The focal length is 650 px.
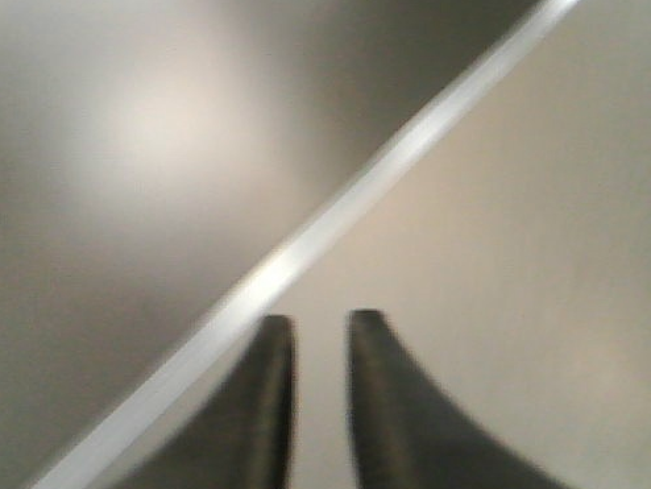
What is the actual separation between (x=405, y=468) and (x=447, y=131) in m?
0.465

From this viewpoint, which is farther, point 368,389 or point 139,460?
point 139,460

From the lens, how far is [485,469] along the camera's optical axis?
7.2 centimetres

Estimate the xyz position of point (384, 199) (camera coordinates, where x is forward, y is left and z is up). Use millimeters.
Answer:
(495, -44, 34)

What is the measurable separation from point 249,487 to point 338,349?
1.215 feet

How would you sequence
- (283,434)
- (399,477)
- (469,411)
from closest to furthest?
(399,477)
(283,434)
(469,411)

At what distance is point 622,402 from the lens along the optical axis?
0.370 m

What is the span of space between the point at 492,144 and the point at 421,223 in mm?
86

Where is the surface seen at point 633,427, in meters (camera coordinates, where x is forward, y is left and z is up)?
(0.362, -0.165, -0.098)

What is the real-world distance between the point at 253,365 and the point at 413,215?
392 millimetres

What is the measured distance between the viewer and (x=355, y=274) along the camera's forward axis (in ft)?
1.532

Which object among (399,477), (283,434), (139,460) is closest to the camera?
(399,477)

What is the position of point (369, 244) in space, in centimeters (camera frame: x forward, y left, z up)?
(47.7, -3.2, 0.0)

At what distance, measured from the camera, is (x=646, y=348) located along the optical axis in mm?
382

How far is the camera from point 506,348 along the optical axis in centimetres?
40.5

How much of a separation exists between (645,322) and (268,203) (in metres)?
0.268

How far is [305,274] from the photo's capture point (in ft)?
1.576

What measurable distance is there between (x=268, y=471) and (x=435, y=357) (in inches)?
13.93

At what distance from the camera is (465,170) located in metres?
0.487

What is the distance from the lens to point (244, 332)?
1.565 ft

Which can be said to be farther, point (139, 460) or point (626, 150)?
point (626, 150)

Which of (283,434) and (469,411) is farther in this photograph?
(469,411)

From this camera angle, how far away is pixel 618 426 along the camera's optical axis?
365 mm
